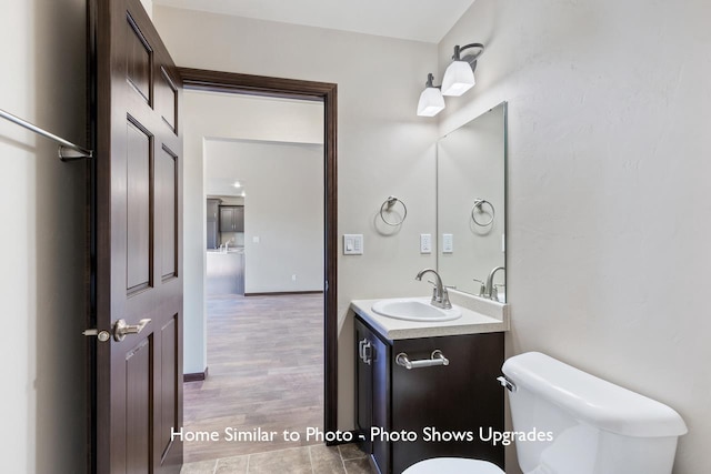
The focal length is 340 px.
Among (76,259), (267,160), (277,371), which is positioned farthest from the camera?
(267,160)

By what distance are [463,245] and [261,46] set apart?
1.64m

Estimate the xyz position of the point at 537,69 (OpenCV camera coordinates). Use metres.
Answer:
(0.76, -0.70, 1.42)

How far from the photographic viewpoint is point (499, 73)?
165 cm

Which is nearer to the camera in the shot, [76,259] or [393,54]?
[76,259]

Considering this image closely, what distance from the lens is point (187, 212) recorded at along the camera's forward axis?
2.84m

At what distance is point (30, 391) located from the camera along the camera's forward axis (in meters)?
0.90

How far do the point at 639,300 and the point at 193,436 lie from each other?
2393mm

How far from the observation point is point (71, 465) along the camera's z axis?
108 cm

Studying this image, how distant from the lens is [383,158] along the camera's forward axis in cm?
211

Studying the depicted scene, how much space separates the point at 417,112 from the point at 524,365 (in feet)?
5.16

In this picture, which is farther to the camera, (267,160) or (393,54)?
(267,160)

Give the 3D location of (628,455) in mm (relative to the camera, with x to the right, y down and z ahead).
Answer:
(693, 556, 859)

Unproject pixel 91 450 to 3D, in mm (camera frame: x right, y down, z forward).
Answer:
(-777, 628, 996)

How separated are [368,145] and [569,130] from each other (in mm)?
1105

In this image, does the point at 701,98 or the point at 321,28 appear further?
the point at 321,28

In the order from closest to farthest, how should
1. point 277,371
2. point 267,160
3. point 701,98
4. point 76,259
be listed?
1. point 701,98
2. point 76,259
3. point 277,371
4. point 267,160

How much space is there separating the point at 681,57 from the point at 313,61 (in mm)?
1669

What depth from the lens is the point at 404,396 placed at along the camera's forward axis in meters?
1.50

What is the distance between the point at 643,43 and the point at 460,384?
1.42m

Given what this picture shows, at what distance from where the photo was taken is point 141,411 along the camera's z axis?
1.29 meters

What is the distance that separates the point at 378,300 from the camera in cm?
207

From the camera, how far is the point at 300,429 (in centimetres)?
220
